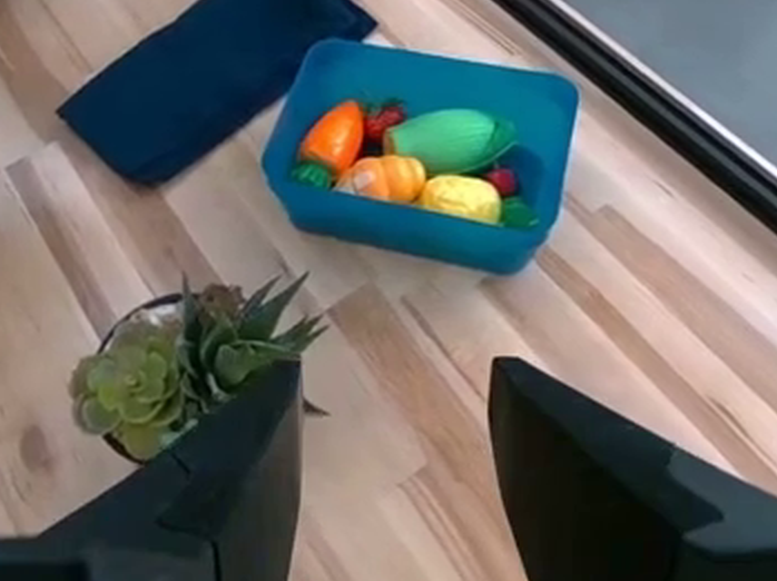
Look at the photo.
Please estimate the fingertips' distance from the orange carrot. Round it.
0.41 m.
What depth does the camera see the yellow lemon at? Round it.
0.46 m.
Operator question: is the yellow lemon on the right of the gripper? Reply YES or NO.
YES.
